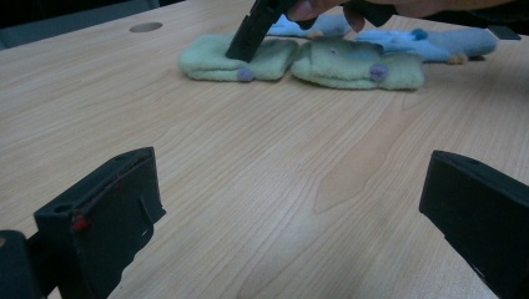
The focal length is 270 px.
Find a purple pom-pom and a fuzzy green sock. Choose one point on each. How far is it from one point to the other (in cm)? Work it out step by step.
Purple pom-pom: at (379, 71), depth ≈ 23.2 cm
Fuzzy green sock: at (341, 64), depth ≈ 23.7 cm
Difference across the image ≈ 3.3 cm
Depth difference = 23.7 - 23.2 = 0.5 cm
Distance = sqrt(difference across the image^2 + depth difference^2) = sqrt(3.3^2 + 0.5^2) = 3.3 cm
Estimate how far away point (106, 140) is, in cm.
20.5
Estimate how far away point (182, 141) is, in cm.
20.0
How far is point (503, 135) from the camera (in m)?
0.190
